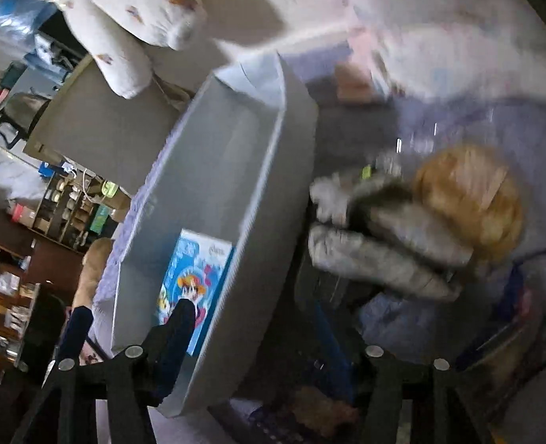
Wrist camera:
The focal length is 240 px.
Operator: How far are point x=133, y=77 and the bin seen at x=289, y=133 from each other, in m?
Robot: 0.460
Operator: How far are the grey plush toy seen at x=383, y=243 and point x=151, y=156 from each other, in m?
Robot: 0.729
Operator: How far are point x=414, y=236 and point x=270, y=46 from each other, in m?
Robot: 0.483
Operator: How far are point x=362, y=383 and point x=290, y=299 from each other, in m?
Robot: 0.143
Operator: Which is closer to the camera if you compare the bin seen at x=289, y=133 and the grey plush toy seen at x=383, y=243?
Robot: grey plush toy
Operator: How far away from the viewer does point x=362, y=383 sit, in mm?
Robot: 62
